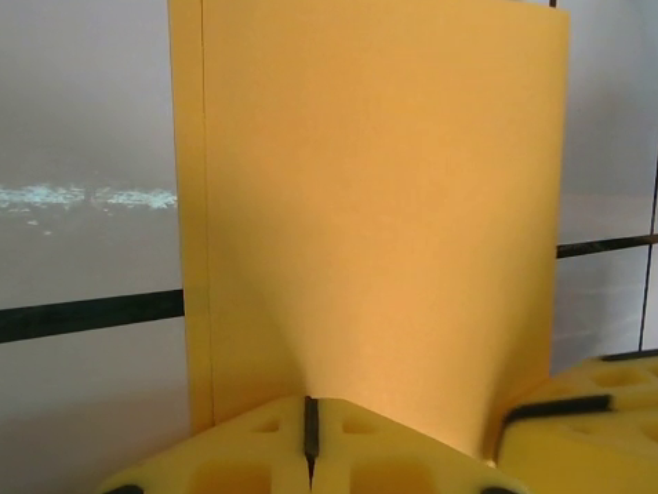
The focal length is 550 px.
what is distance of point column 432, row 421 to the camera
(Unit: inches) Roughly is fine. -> approximately 5 inches
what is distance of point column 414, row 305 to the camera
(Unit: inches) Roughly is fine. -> approximately 4 inches
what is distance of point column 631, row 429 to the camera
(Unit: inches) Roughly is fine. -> approximately 4 inches
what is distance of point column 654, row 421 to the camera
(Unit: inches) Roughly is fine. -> approximately 4 inches
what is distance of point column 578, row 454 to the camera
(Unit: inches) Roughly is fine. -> approximately 4 inches
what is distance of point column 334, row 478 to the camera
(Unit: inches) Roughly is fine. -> approximately 3 inches
